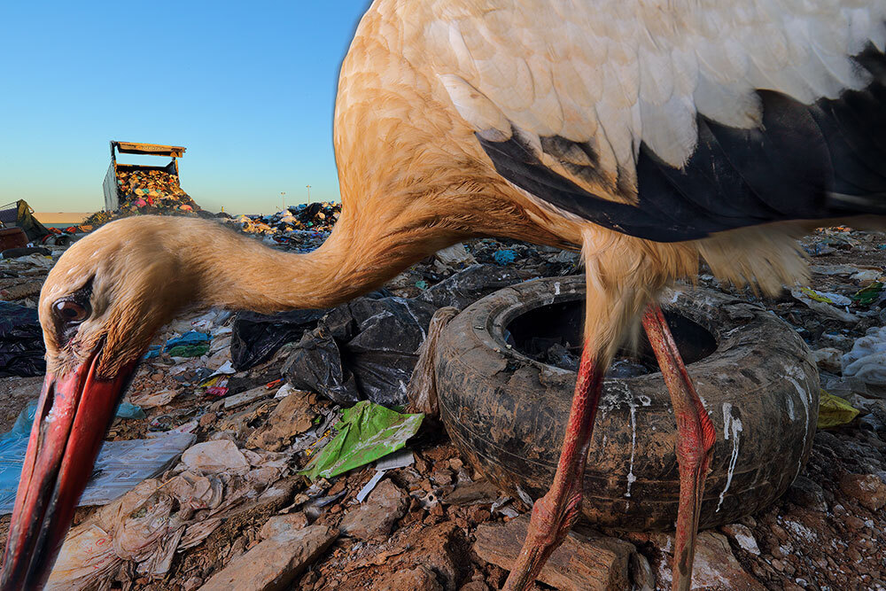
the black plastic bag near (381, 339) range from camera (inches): 49.9
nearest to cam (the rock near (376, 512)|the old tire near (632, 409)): old tire
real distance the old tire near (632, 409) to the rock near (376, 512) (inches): 18.3
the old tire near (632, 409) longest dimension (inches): 22.3
